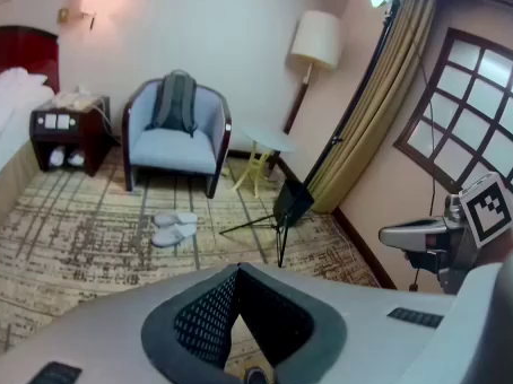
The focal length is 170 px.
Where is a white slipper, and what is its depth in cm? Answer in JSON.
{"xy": [170, 235], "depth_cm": 98.5}
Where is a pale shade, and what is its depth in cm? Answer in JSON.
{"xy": [318, 38], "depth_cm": 103.7}
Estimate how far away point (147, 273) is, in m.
0.787
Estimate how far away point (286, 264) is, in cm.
109.6
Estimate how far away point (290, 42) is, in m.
1.356
